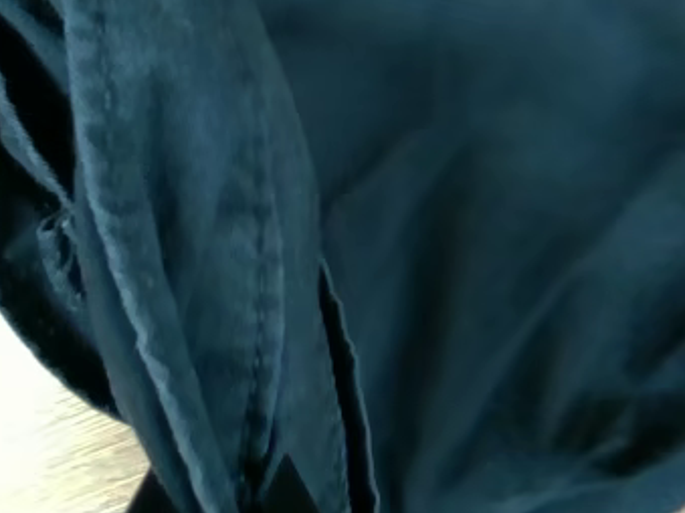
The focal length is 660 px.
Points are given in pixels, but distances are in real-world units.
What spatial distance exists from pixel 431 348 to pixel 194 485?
18.4cm

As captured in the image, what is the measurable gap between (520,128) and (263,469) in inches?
8.36

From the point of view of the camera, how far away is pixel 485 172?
0.263 m

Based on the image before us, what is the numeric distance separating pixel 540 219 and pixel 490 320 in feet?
0.143

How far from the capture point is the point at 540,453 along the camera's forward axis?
0.261m

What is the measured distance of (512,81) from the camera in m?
0.263

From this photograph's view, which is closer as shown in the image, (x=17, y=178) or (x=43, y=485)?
(x=17, y=178)

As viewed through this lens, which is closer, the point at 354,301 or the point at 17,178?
the point at 17,178

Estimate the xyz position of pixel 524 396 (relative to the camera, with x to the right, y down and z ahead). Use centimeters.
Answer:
(6.6, 5.2, 26.2)

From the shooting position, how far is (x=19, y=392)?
9.65 inches

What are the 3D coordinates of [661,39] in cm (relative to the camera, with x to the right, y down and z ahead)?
(12.1, -8.4, 27.3)

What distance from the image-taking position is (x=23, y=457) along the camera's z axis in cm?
24.7

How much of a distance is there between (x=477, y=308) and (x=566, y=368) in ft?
0.131

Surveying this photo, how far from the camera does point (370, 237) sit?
252 mm

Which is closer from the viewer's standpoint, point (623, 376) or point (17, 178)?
point (17, 178)

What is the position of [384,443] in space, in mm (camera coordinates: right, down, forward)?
(14, 68, 246)

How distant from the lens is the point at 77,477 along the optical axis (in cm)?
25.0

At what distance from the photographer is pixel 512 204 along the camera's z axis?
0.867ft

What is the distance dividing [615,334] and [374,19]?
15.0 centimetres

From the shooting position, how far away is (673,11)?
0.894 ft

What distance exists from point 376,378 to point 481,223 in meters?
0.072
